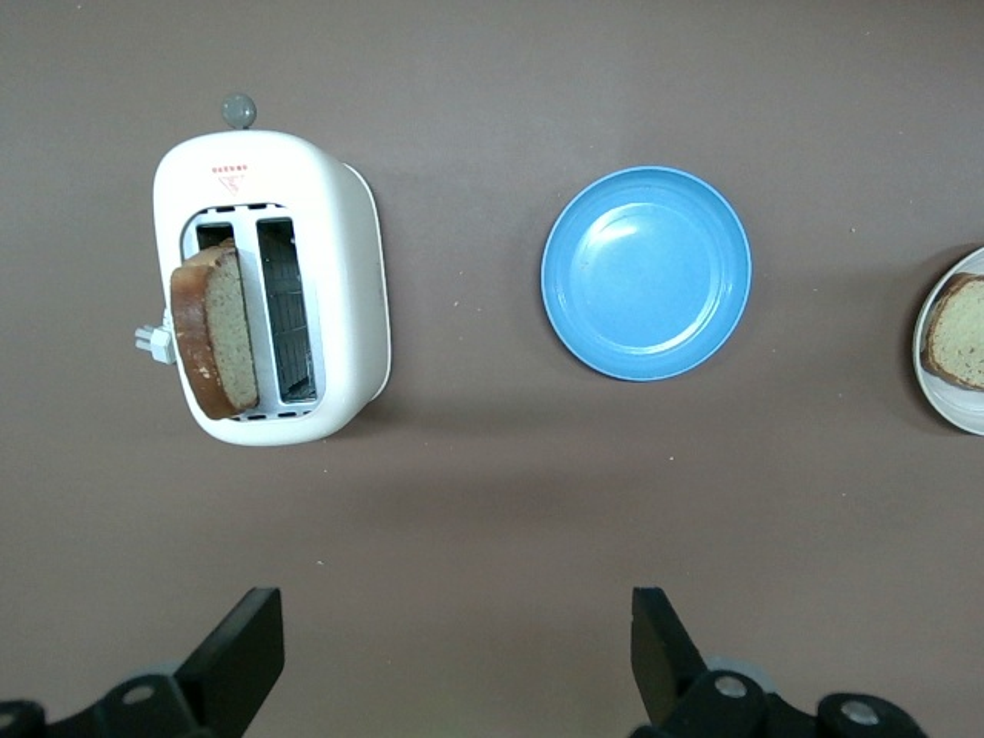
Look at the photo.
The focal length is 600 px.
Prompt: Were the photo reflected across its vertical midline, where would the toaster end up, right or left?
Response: Right

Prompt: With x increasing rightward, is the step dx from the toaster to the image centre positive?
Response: Yes

